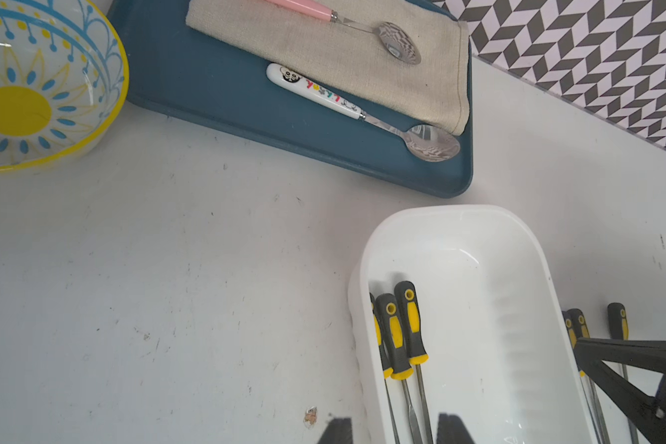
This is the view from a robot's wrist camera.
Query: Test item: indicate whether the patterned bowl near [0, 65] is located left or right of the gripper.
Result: left
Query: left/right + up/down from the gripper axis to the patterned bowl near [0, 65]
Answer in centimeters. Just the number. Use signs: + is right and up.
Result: -24.6, 7.9
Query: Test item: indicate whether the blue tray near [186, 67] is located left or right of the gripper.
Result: left
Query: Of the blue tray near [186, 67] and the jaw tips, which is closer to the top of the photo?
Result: the blue tray near [186, 67]
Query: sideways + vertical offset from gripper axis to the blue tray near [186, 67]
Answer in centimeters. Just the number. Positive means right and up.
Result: -15.3, 7.6
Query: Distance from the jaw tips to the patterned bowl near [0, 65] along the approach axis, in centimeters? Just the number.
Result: 18.2
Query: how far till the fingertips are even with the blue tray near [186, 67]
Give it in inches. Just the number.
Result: 9.5
